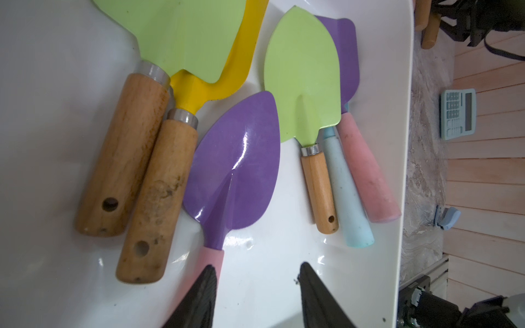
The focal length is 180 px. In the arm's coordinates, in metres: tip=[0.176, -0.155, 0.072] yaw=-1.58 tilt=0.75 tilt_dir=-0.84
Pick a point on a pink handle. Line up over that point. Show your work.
Pink handle: pixel (214, 259)
Where the gripper would land: (223, 243)
Offset right in the picture: about -0.006 m
Offset up in the picture: about -0.009 m
Picture right, in the arm's axes = (cos(yaw), sin(yaw)) = (cos(-1.58), sin(-1.58)) = (-0.009, -1.000)
Picture up, in the arm's axes = (-sin(yaw), cos(yaw)) = (1.000, -0.009)
Move = offset right * picture right + offset up * picture up = -0.006 * (-0.009, -1.000) + (-0.009) * (1.000, -0.009) = (-0.009, 0.006) m
Goal = tip + move = (0.176, -0.155) + (-0.009, 0.006) = (0.167, -0.149) m
Length of the move = sqrt((-0.009)^2 + 0.006^2) = 0.011 m
Lined up before moving (within 0.02 m)? 0.011 < 0.02, so yes
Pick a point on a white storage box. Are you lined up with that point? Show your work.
White storage box: pixel (383, 142)
Where the gripper would land: (223, 243)
Offset right in the picture: about 0.149 m
Offset up in the picture: about 0.074 m
Picture right, in the arm's axes = (cos(yaw), sin(yaw)) = (cos(-1.58), sin(-1.58)) = (-0.009, -1.000)
Picture up, in the arm's axes = (-sin(yaw), cos(yaw)) = (1.000, -0.009)
Move = offset right * picture right + offset up * picture up = 0.149 * (-0.009, -1.000) + 0.074 * (1.000, -0.009) = (0.073, -0.150) m
Goal = tip + move = (0.176, -0.155) + (0.073, -0.150) = (0.249, -0.305) m
Length of the move = sqrt(0.073^2 + (-0.150)^2) = 0.167 m
Lined up (within 0.02 m)? 0.167 >= 0.02, so no
